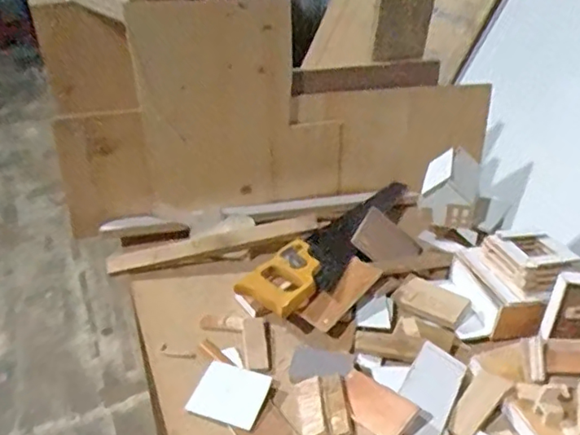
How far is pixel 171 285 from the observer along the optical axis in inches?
31.83

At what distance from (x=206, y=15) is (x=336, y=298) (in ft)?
1.392

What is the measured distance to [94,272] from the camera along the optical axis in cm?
185.2

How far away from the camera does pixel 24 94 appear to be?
88.31 inches

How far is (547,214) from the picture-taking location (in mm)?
1151

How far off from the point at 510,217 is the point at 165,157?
0.756 m

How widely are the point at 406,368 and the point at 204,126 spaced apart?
0.460m

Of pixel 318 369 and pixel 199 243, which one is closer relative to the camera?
pixel 318 369

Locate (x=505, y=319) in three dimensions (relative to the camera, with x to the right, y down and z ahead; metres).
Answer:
(0.271, 0.128, 0.703)

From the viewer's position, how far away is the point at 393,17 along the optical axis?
0.871 meters

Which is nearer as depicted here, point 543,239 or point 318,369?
point 318,369

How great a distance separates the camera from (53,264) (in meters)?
1.867

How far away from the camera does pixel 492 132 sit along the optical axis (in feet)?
4.360

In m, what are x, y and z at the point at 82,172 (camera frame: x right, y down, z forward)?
(-0.303, -0.066, 0.818)

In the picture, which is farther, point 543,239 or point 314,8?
point 314,8

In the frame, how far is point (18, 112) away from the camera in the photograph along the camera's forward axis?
2.301m

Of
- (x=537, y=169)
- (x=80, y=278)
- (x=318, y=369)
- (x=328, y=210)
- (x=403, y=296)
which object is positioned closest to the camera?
(x=318, y=369)

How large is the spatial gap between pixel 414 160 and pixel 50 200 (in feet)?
4.925

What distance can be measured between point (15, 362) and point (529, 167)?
147.4 cm

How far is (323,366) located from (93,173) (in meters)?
0.441

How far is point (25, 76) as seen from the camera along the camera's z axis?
7.306 ft

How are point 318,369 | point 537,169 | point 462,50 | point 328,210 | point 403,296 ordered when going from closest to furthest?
point 318,369, point 403,296, point 328,210, point 537,169, point 462,50

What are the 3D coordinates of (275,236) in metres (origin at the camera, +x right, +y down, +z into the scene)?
(-0.021, 0.029, 0.843)
